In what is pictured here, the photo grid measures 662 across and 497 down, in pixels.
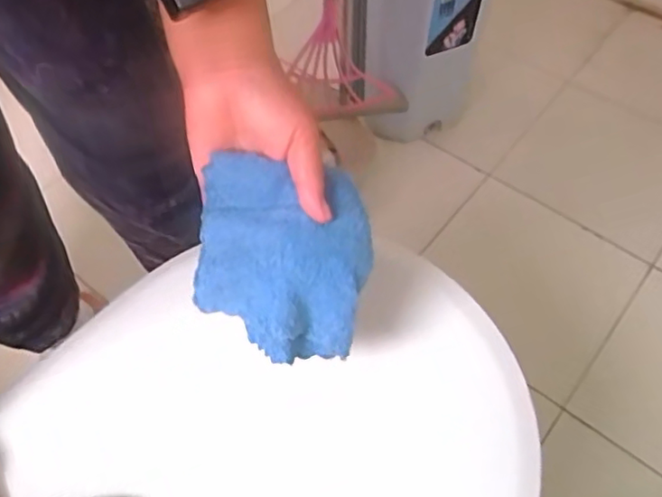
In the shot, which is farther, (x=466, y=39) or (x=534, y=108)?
(x=534, y=108)

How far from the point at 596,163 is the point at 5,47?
37.31 inches

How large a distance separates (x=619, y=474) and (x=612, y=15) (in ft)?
2.937

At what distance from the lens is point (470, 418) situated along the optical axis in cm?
44.0

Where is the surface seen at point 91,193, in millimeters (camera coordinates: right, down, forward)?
(-258, -59, 657)

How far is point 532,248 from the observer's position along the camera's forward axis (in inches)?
41.78

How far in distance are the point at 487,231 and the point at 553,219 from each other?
11.1 centimetres

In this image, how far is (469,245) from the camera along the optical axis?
3.688 ft

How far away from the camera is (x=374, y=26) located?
97.7 centimetres

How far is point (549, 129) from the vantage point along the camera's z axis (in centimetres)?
114.0

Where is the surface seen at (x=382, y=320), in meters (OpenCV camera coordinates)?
(0.041, 0.058, 0.499)

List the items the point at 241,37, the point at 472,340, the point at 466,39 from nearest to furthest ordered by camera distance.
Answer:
the point at 241,37 → the point at 472,340 → the point at 466,39

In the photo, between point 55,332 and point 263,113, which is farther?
point 55,332

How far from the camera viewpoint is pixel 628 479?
0.829 m

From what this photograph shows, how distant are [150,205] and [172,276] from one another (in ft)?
0.579

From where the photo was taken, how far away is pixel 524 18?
1247mm

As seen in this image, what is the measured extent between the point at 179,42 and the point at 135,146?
22.9 centimetres

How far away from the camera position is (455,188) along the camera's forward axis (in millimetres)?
1154

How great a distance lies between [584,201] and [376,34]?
0.456 meters

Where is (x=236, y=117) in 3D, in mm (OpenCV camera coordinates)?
(-58, -81, 377)

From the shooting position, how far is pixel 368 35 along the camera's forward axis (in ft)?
3.272

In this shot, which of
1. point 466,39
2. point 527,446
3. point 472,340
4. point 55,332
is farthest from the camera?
point 466,39
